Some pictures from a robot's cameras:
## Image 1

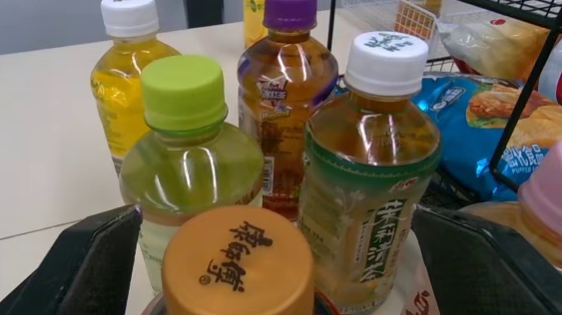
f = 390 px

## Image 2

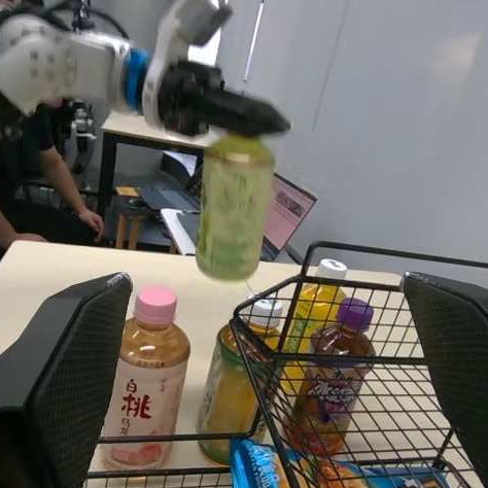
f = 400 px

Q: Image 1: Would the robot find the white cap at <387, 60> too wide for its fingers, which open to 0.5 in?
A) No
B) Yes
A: B
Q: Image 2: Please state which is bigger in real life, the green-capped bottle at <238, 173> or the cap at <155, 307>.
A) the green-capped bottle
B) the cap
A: A
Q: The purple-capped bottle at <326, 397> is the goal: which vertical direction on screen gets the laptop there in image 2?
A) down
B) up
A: A
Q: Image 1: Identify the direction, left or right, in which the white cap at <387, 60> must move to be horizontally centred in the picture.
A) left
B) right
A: A
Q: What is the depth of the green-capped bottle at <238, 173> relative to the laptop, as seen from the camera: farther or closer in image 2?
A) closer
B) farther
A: A
